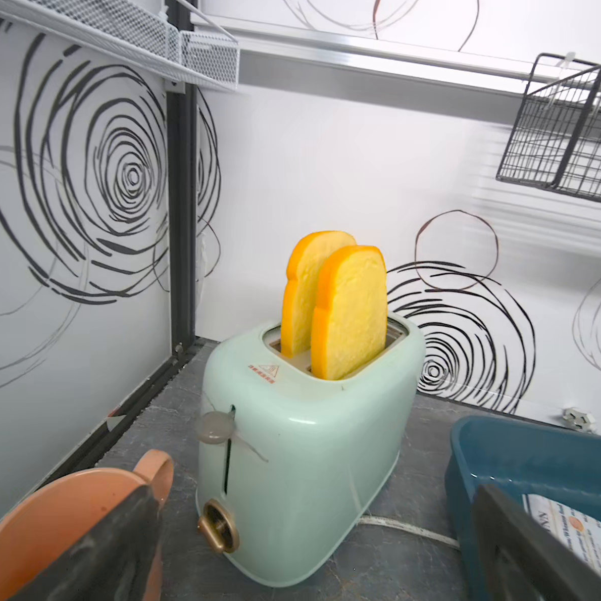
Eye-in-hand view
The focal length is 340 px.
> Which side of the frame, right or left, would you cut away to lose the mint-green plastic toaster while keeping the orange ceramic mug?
Right
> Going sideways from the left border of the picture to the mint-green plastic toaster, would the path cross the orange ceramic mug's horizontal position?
Yes
